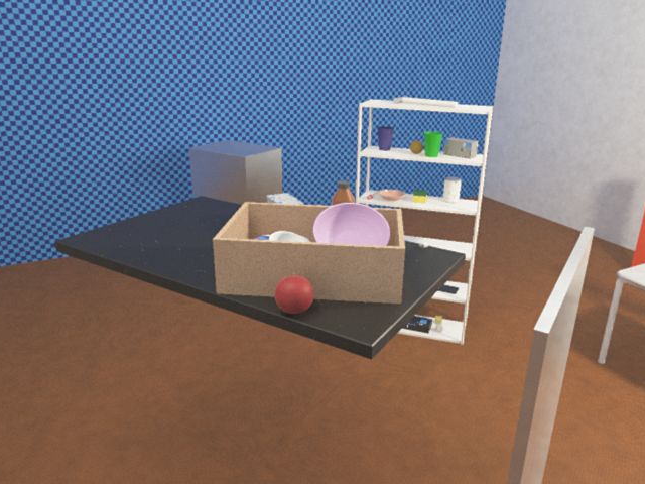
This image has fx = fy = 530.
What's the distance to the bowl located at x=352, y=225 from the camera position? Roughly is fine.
About 1.2 metres.
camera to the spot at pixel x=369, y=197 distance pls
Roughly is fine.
Looks like 2.5 metres.
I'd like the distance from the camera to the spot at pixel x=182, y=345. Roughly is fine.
I'd say 2.6 metres.
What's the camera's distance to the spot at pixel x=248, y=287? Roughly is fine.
Depth: 1.1 metres.
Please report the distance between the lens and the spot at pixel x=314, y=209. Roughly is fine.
It's 1.3 metres away.
